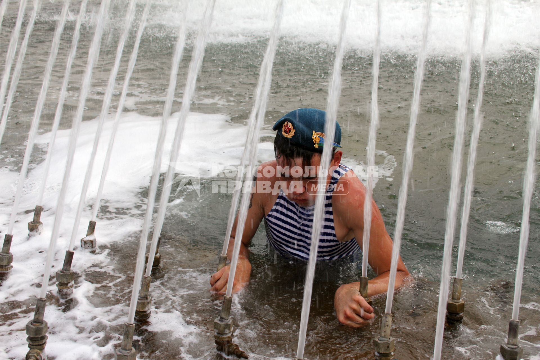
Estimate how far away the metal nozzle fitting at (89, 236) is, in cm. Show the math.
Opposite edges: (90, 220), (90, 249)
Real size ≈ 21.1 cm
Size in pixels = 249 − 220 = 29 px
Focal length ≈ 480 px
Depth = focal length × real size ÷ size in pixels = 480 × 21.1 ÷ 29 = 349.2 cm
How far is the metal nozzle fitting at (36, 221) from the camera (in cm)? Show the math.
Opposite edges: (36, 205), (34, 234)
Real size ≈ 22.6 cm
Size in pixels = √((36 − 34)² + (234 − 205)²) = 29 px
Depth = focal length × real size ÷ size in pixels = 480 × 22.6 ÷ 29 = 374.1 cm
